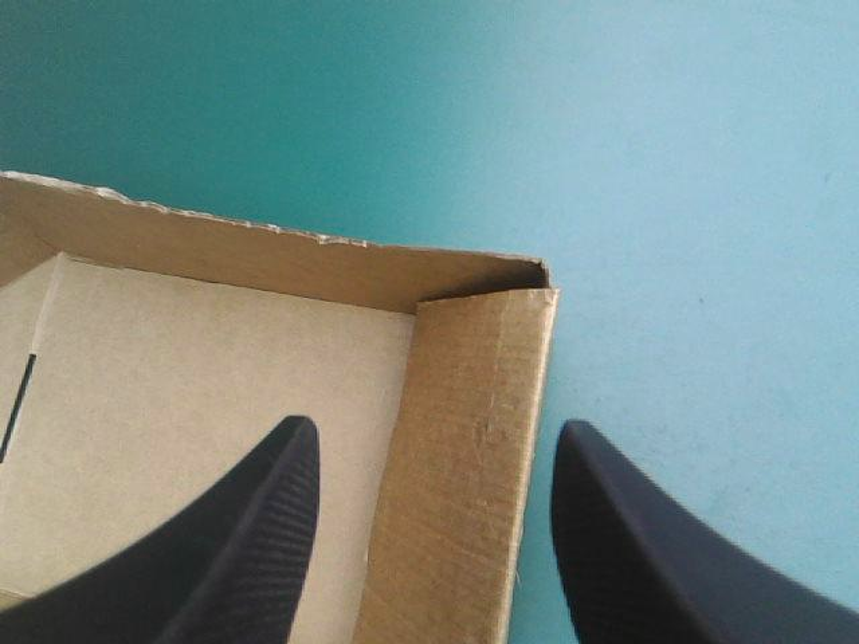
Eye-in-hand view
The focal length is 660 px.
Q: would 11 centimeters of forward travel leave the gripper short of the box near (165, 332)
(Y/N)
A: Y
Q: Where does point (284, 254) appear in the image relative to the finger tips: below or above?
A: above
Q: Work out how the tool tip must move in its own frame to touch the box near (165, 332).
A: 139 millimeters to the left / 70 millimeters down / 215 millimeters forward
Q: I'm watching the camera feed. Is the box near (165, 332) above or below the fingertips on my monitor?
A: above
